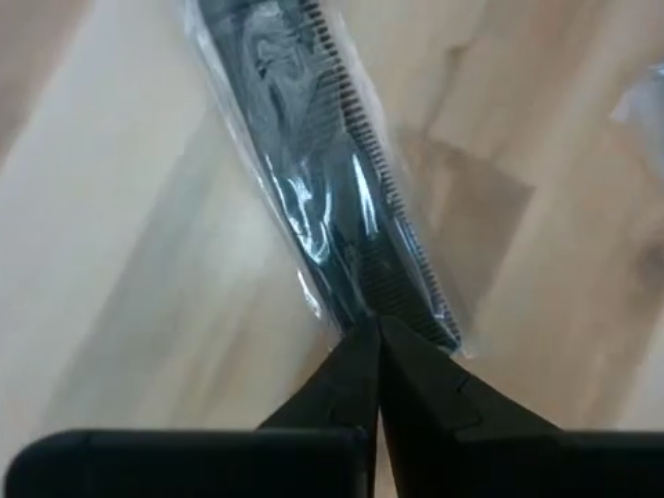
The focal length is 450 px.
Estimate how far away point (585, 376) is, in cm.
10.8
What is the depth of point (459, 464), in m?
0.054
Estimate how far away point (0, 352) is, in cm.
11.2
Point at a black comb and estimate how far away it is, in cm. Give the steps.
Location: (325, 174)
Edge pixels: (271, 198), (384, 151)
Apparent span = √((384 − 271)² + (198 − 151)²) = 122 px
True span ≈ 3.0 cm
Distance from the camera = focal length × true span ÷ apparent span = 450 × 3.0 ÷ 122 = 11.1 cm
